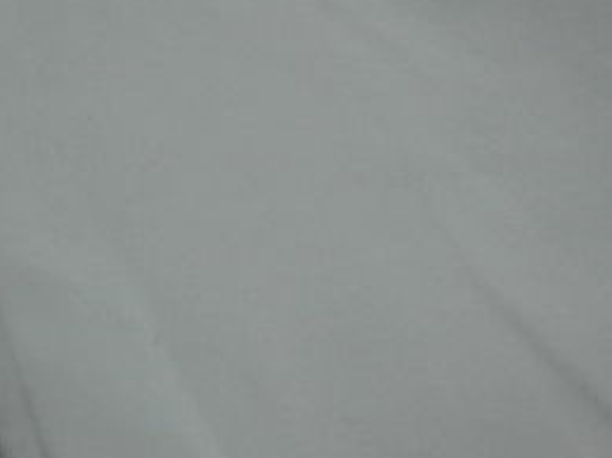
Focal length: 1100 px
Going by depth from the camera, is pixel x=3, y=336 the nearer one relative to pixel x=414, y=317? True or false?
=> True
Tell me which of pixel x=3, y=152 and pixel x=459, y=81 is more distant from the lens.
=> Pixel x=459, y=81
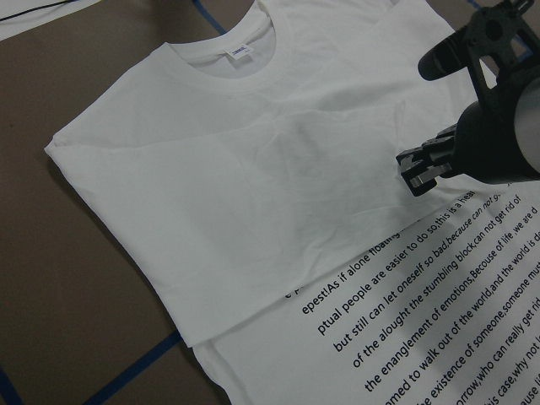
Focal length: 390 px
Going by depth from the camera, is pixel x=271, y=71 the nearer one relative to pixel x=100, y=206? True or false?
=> False
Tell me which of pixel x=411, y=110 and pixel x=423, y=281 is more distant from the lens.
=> Pixel x=411, y=110
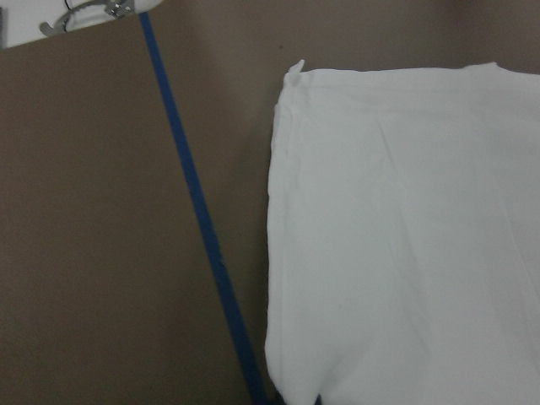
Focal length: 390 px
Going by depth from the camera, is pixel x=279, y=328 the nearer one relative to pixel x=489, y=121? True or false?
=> True
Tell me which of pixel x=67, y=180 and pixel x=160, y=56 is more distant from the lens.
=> Pixel x=160, y=56
